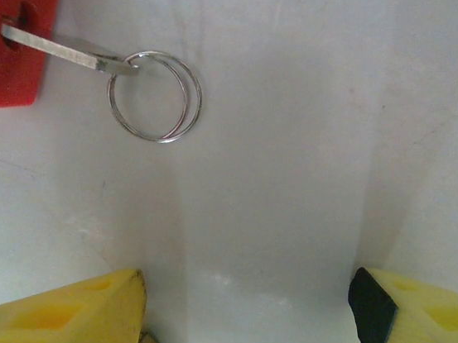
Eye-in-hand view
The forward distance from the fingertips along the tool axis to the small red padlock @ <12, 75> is 0.3 in.
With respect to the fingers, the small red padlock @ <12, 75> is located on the left.
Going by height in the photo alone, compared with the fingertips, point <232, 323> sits lower.
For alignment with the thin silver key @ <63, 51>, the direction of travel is left.
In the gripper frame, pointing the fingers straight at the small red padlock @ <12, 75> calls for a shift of 2.2 in left and 2.3 in up.
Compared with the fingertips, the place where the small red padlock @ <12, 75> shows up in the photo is higher.
